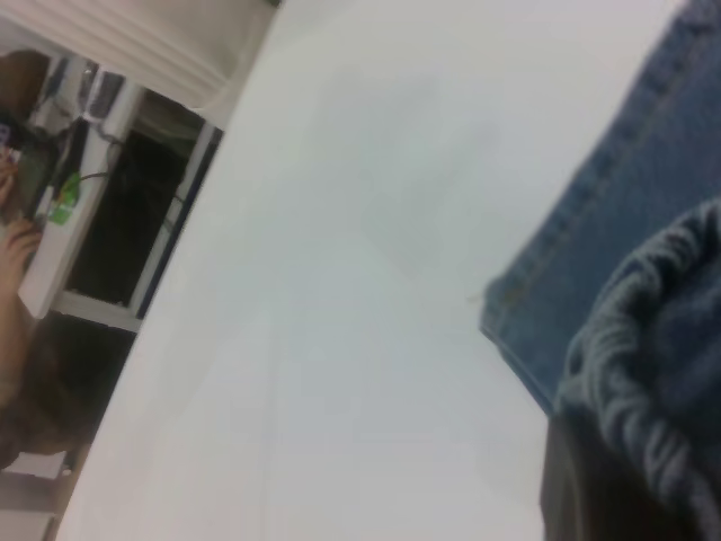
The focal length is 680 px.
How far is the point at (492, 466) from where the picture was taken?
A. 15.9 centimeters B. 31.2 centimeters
B
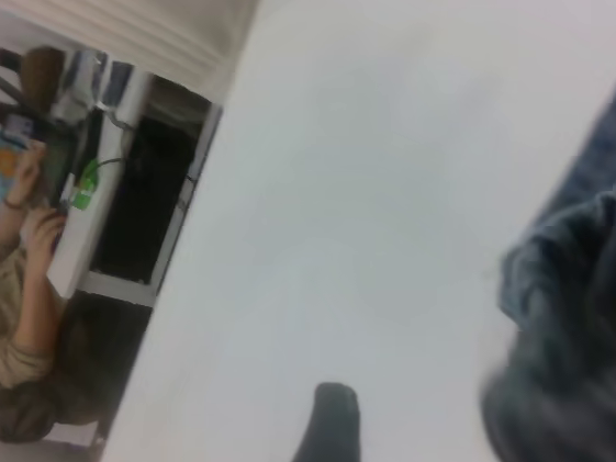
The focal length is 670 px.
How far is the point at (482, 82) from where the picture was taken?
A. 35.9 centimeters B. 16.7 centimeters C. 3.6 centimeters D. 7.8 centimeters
A
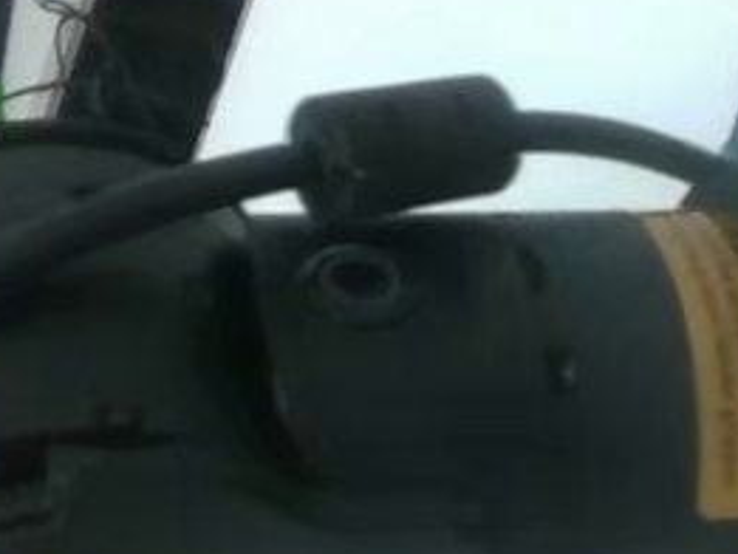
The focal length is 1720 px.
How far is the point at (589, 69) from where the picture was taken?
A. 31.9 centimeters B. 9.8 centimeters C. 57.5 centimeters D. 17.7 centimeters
C
